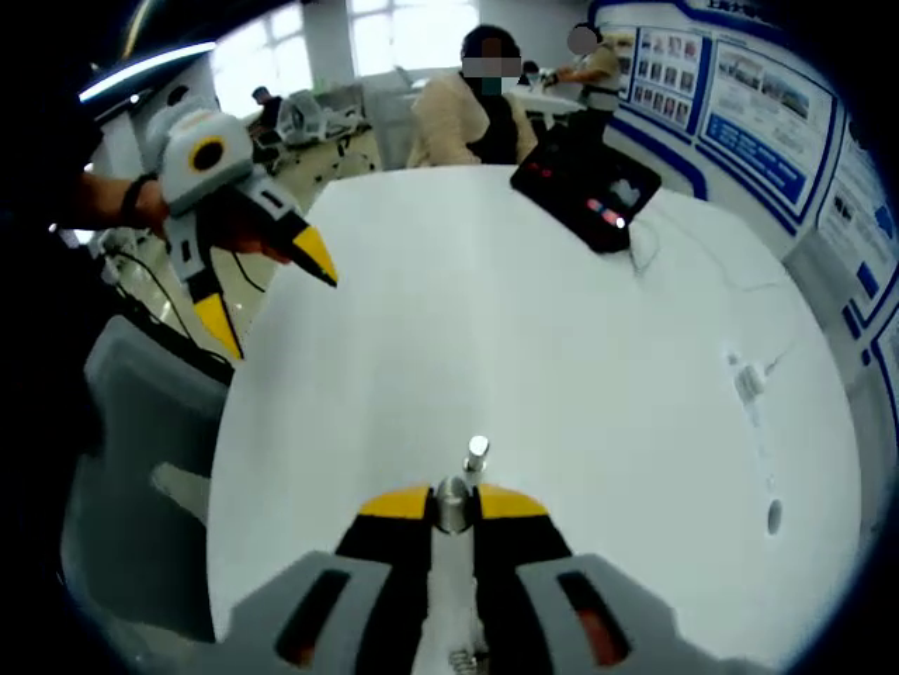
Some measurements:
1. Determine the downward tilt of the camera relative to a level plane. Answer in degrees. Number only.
54
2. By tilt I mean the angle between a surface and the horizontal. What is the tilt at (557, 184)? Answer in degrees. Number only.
50
